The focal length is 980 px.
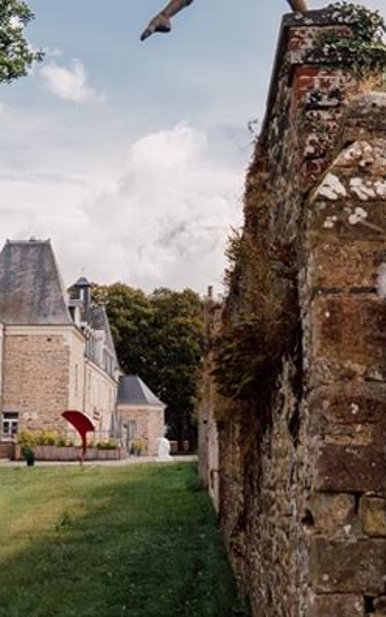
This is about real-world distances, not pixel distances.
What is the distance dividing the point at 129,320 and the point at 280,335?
61.0 m

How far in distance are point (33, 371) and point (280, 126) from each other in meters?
42.0

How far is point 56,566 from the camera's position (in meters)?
11.5

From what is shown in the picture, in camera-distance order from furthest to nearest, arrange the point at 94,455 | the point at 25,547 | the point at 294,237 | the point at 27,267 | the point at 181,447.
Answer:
the point at 181,447, the point at 27,267, the point at 94,455, the point at 25,547, the point at 294,237

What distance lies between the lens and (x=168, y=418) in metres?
68.0

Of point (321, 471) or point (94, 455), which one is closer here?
point (321, 471)

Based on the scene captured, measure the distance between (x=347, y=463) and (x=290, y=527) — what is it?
1.25 metres

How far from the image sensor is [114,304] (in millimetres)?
66204

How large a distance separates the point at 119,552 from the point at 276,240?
283 inches

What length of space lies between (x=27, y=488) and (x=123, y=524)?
31.3 ft

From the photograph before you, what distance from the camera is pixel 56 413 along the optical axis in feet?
154

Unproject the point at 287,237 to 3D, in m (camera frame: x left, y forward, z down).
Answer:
(-0.57, 5.91, -0.43)

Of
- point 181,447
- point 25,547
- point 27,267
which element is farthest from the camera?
point 181,447

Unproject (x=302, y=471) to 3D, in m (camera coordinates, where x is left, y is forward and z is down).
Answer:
(-0.54, 4.88, 0.79)

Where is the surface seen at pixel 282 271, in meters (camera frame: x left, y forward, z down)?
(-0.50, 5.48, -0.21)

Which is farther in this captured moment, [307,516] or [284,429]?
[284,429]

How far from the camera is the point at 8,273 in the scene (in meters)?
48.6

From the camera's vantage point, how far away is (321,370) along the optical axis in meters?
4.39

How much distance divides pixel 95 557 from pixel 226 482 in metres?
1.84

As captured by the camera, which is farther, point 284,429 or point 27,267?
point 27,267

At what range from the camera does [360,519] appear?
172 inches

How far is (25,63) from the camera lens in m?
13.0

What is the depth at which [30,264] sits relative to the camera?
48.8m
